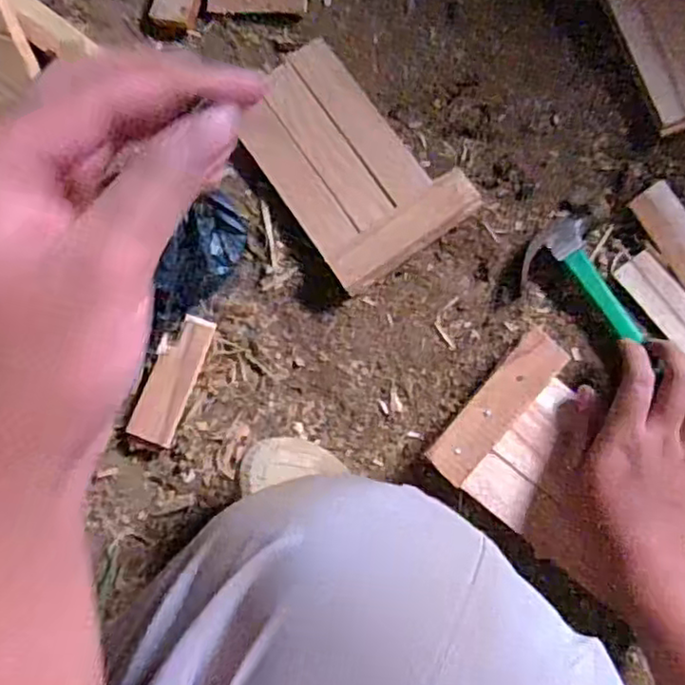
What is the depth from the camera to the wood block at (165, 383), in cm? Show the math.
Edge pixels: (198, 317), (145, 446)
True span parallel to the image plane ≈ 11.8 cm
Apparent span = √((198 - 145)² + (446 - 317)²) = 139 px
Focal length ≈ 660 px
Depth = focal length × true span / apparent span = 660 × 11.8 / 139 = 56.0 cm
